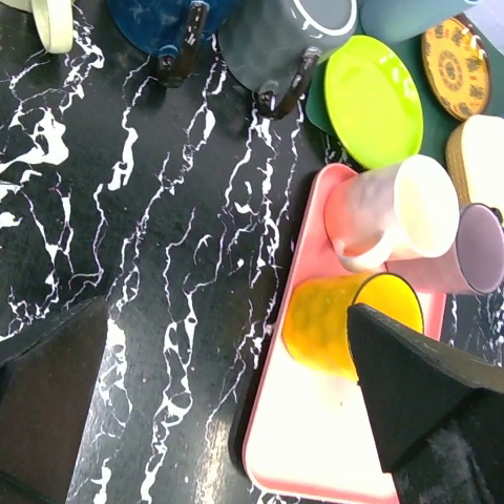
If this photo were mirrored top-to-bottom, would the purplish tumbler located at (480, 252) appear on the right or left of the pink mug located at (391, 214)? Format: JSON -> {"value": "right"}
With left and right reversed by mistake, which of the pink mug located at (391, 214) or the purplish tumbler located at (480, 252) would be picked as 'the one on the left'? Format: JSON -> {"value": "the purplish tumbler"}
